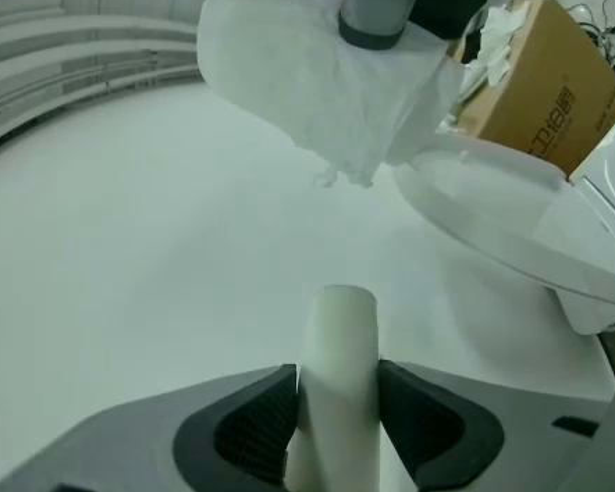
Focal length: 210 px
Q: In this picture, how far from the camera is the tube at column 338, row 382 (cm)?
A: 9.7 cm
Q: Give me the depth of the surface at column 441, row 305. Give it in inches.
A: 9.8 in
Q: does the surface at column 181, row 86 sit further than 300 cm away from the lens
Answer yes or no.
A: no
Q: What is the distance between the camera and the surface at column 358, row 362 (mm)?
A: 101 mm
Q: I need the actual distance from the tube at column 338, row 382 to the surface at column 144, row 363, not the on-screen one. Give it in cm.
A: 22.4 cm
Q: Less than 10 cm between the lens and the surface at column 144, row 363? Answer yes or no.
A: no
